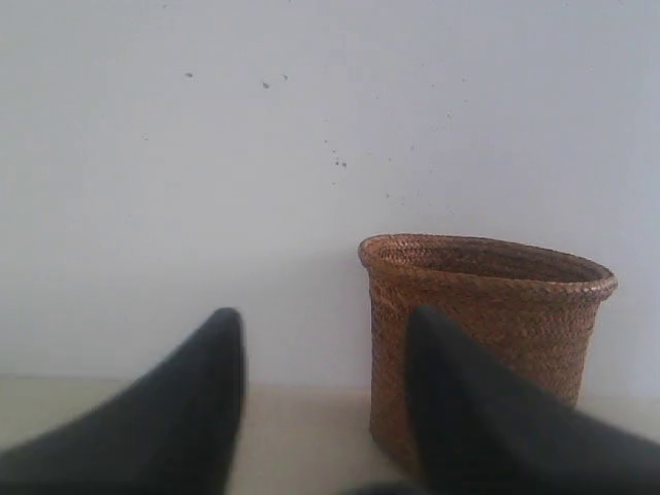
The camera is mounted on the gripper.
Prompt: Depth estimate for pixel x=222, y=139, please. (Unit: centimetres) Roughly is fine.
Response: ~64 centimeters.

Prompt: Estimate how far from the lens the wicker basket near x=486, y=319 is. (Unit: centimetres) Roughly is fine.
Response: ~45 centimeters.

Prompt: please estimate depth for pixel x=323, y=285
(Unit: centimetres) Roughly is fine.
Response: ~69 centimeters.

